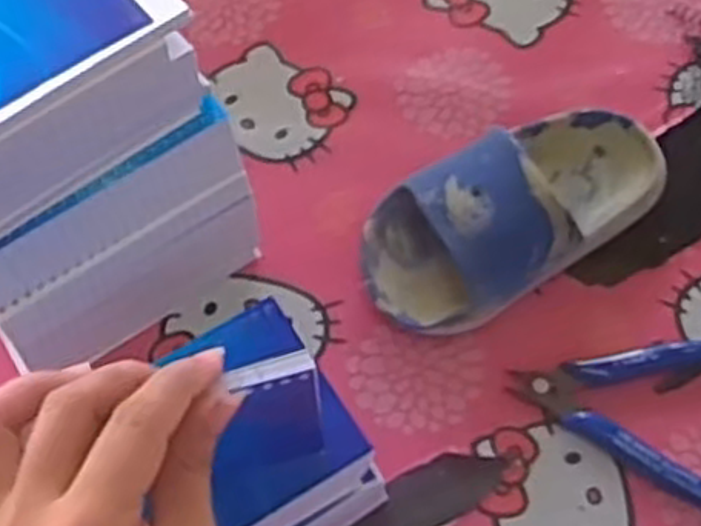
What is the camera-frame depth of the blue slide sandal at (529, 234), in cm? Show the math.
Edges: (372, 301), (637, 122)
True size parallel to the image plane ~ 16.6 cm
Apparent size = sqrt((637 - 372)**2 + (301 - 122)**2) = 320 px
Focal length ~ 1030 px
Depth = focal length * true size / apparent size = 1030 * 16.6 / 320 = 53.4 cm
